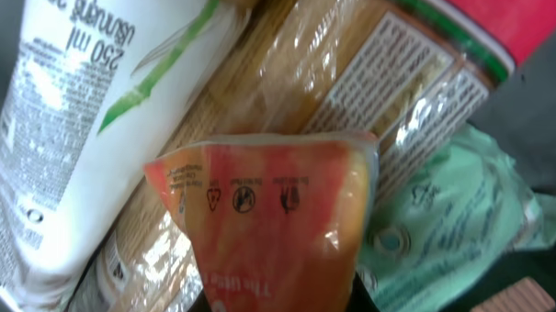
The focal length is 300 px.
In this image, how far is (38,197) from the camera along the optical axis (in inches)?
3.69

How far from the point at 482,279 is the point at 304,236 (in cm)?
9.2

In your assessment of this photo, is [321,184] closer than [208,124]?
Yes

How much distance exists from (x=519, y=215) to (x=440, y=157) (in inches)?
1.38

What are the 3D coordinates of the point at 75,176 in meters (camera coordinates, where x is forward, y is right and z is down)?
(0.090, -0.061, 0.006)

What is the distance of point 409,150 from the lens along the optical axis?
0.07 m

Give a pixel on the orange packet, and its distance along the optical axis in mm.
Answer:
(278,222), 63 mm

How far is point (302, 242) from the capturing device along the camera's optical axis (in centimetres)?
6.2

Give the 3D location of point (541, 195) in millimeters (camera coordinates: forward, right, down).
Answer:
(112, 100, 15)

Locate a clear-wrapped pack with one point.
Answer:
(287, 76)

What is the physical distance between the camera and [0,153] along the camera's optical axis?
9.3 cm

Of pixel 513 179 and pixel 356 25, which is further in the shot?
pixel 513 179

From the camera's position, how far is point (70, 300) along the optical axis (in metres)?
0.13

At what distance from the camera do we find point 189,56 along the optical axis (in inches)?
2.99

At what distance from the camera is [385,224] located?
89 millimetres

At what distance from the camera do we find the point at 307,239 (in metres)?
0.06

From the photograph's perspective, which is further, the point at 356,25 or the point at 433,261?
the point at 433,261
